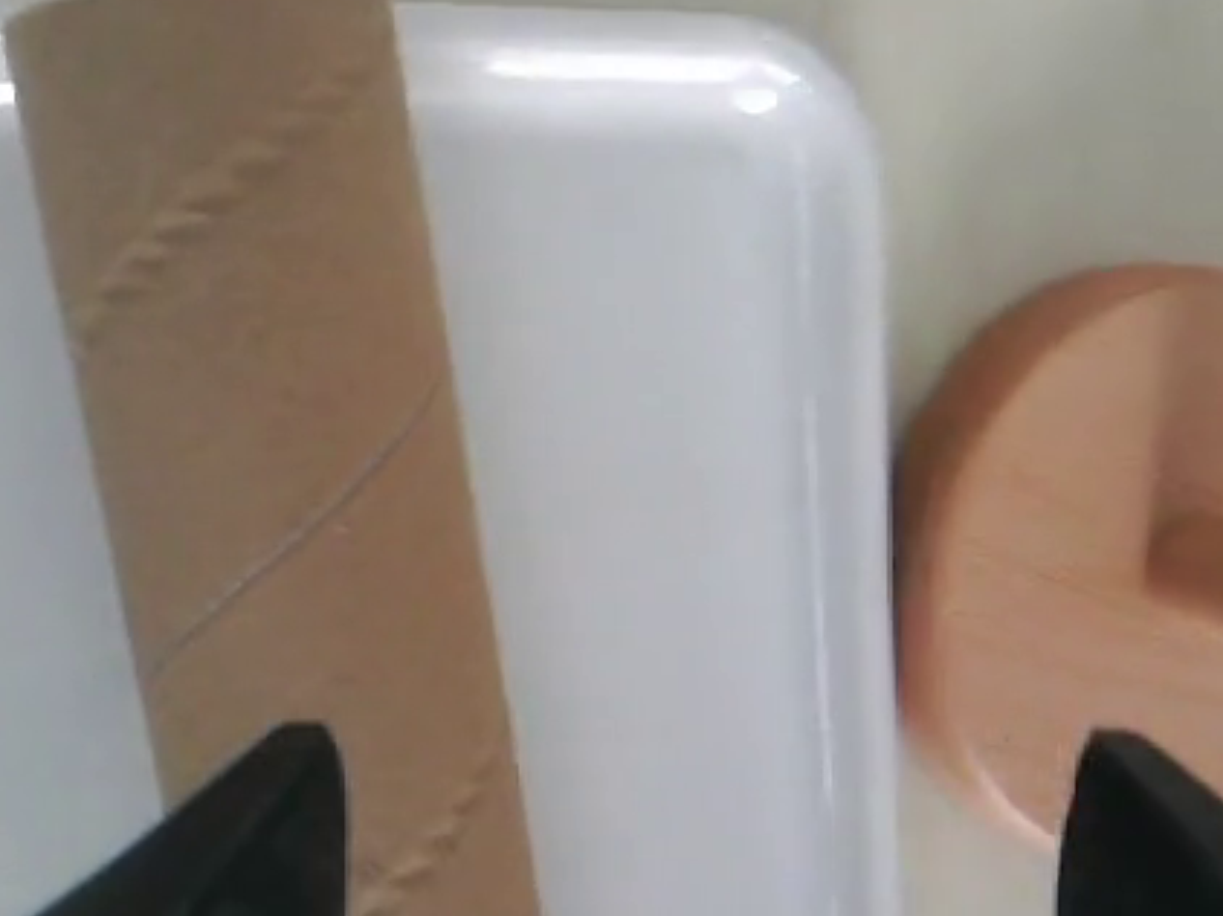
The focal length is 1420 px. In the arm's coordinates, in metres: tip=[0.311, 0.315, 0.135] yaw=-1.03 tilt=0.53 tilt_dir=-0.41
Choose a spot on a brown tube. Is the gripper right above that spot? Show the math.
Brown tube: at (218, 117)
Going straight down, the gripper lands at: (438, 641)
Offset right in the picture ~ -0.030 m
Offset up in the picture ~ 0.069 m
Picture right, in the arm's axes = (cos(yaw), sin(yaw)) = (cos(-1.03), sin(-1.03)) = (0.515, -0.857)
Picture up, in the arm's axes = (-sin(yaw), cos(yaw)) = (0.857, 0.515)
Move = offset right * picture right + offset up * picture up = -0.030 * (0.515, -0.857) + 0.069 * (0.857, 0.515) = (0.044, 0.061) m
New position = tip + move = (0.311, 0.315) + (0.044, 0.061) = (0.355, 0.376) m
Length of the move = sqrt(0.044**2 + 0.061**2) = 0.075 m
Lined up (within 0.02 m)? 0.075 >= 0.02, so no
